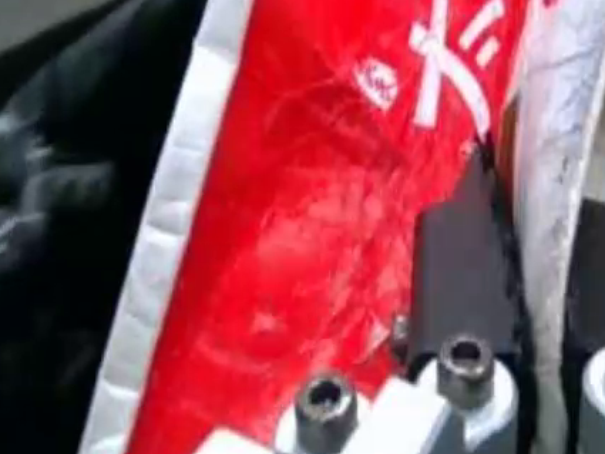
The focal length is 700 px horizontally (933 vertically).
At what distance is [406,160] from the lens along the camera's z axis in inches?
5.95

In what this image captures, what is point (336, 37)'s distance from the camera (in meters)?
0.154

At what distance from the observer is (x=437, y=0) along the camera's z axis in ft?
0.512

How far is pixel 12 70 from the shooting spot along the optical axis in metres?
0.607

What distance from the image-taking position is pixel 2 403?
10.36 inches

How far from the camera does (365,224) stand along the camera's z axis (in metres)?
0.150

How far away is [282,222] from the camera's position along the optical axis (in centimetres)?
15.3

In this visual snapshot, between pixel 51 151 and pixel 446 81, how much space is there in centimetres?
17.2

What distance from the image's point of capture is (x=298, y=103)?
0.154 metres

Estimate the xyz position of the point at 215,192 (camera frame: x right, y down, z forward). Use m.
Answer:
(-0.017, -0.005, 0.150)

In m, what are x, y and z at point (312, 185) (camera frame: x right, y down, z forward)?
(0.003, -0.007, 0.153)

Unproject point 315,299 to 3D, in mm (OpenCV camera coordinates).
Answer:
(3, 11, 145)

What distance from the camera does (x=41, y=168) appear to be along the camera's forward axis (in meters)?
0.266
